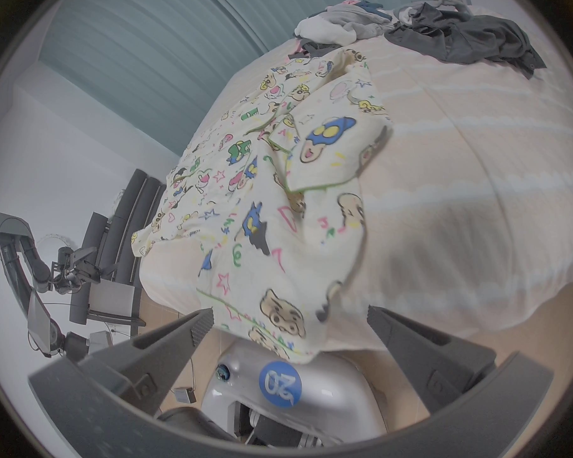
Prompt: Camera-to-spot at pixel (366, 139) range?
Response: 106 millimeters

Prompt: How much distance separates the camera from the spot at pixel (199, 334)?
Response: 72 millimeters

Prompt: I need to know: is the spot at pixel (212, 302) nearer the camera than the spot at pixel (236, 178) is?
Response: yep

